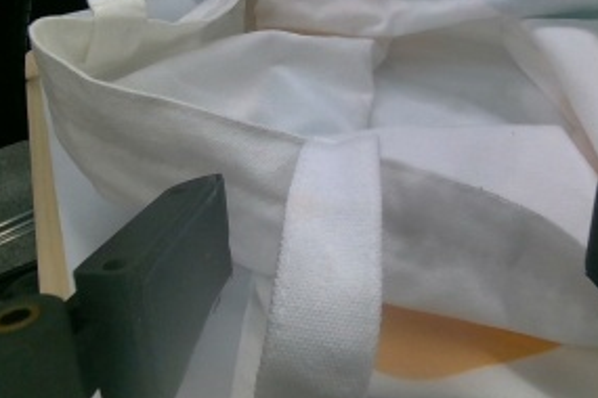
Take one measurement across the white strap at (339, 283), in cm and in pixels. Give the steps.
True size ~ 2.3 cm
Edges: (276, 273), (380, 291)
Size in pixels = sqrt((380 - 276)**2 + (291 - 273)**2) = 106 px
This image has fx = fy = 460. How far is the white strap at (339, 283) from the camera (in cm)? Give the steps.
Distance = focal length * true size / size in pixels = 460 * 2.3 / 106 = 10.0 cm
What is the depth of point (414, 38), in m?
0.33
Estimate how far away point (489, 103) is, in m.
0.30
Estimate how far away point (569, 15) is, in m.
0.24
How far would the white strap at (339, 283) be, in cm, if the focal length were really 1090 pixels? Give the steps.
Distance = focal length * true size / size in pixels = 1090 * 2.3 / 106 = 23.7 cm
